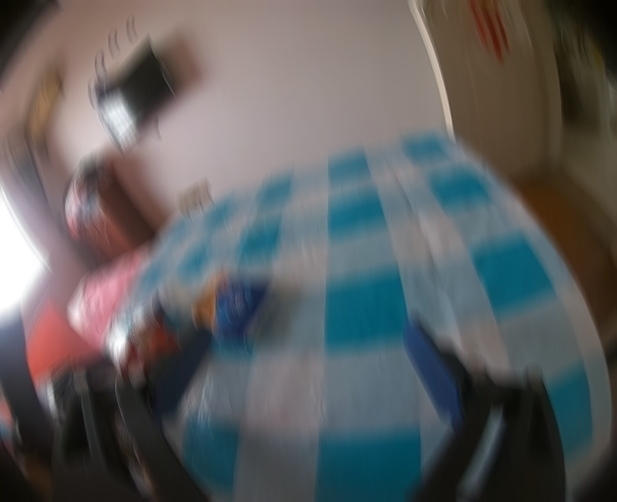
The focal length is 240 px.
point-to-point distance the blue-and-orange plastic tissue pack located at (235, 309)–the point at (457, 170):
266 millimeters
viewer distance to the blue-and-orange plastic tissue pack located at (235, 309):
183 millimeters
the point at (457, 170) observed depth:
217 millimeters
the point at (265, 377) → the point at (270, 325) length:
44 millimeters
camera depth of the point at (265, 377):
149 millimeters
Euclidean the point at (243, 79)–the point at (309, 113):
425 millimeters
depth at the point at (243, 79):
999 millimeters
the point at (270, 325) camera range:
181 millimeters
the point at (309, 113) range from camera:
1125 millimeters
